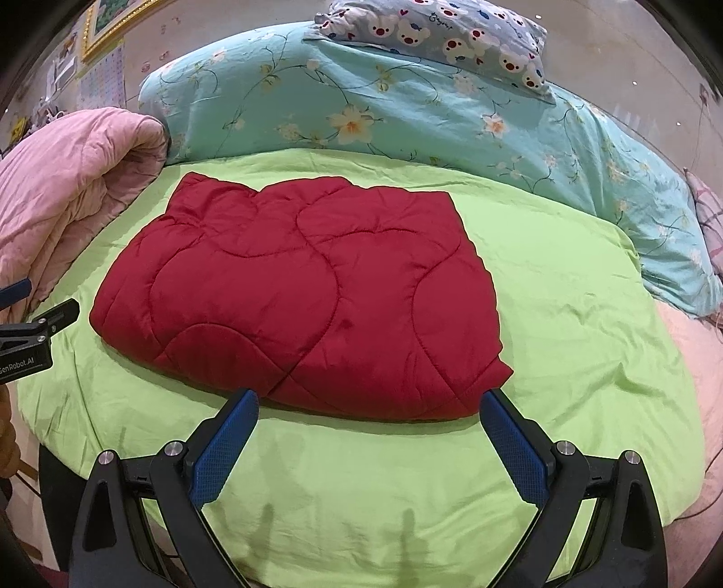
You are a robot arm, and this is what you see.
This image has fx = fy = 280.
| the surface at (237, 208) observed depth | 13.4 inches |
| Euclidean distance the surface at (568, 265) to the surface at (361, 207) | 15.6 inches |
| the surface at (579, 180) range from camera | 20.5 inches |
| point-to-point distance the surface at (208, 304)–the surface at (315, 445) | 6.0 inches |
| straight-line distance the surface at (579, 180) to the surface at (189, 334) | 34.3 inches |
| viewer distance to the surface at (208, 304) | 8.5 inches |
